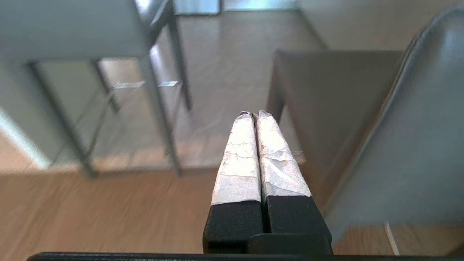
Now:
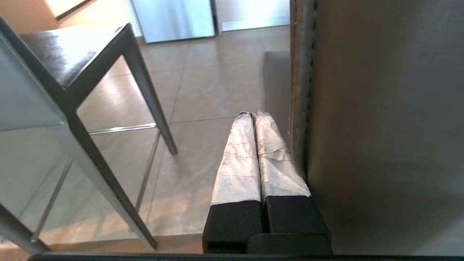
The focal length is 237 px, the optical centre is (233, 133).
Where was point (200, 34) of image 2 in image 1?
[205, 11]
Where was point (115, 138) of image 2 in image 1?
[136, 93]
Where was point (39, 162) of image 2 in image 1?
[71, 106]
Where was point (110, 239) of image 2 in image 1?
[140, 168]
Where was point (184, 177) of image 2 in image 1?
[199, 127]
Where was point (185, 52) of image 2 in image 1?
[190, 26]
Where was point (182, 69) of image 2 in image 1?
[189, 41]
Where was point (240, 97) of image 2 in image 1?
[244, 69]
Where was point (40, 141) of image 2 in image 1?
[72, 89]
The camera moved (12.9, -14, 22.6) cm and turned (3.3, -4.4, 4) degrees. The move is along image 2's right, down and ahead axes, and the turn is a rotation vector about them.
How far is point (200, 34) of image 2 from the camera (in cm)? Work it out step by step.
Match in image 1: (205, 11)
Lens distortion: small
With the camera's turn undone = (205, 11) rotated by (-3.3, 4.4, -4) degrees = (216, 30)
Disparity in x = 216 - 200 = 16 px
Pixels from centre = 216 - 233 = -17 px
Depth = (focal length * move right - pixels from centre * move ahead) / disparity = (237 * 12.9 - (-17) * 22.6) / 16 = (3057.3 - (-384.2)) / 16 = 3441.5 / 16 = 215.1 cm
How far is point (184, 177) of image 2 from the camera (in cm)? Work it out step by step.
Match in image 1: (199, 127)
Lens distortion: small
With the camera's turn undone = (199, 127) rotated by (-3.3, 4.4, -4) degrees = (218, 142)
Disparity in y = 142 - 177 = -35 px
Pixels from centre = 142 - 133 = 9 px
Depth = (focal length * move down - pixels from centre * move ahead) / disparity = (237 * (-14) - 9 * 22.6) / (-35) = (-3318 - 203.4) / (-35) = -3521.4 / (-35) = 100.6 cm
